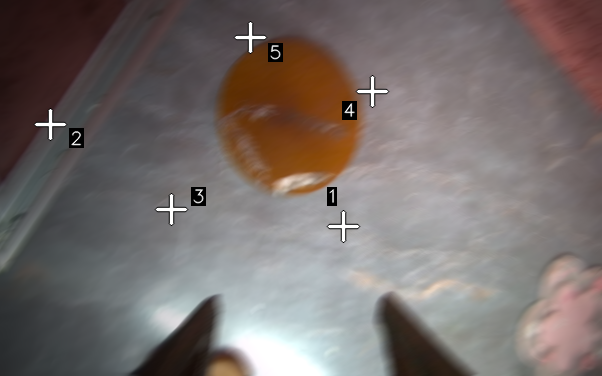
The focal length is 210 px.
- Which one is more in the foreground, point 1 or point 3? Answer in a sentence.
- Looking at point 1 and point 3, what sits nearer the lens is point 3.
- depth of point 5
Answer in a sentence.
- Point 5 appears at a camera distance of 0.164 m.
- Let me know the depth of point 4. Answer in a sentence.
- The camera is separated from point 4 by 0.188 m.
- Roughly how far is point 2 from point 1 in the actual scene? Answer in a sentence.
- A straight line from point 2 to point 1 would be 0.250 m long.
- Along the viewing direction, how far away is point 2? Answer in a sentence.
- Relative to the camera, point 2 sits at a depth of 0.168 m.
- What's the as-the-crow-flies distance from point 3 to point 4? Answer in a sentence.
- Taking depth into account, point 3 and point 4 are 0.187 m apart.
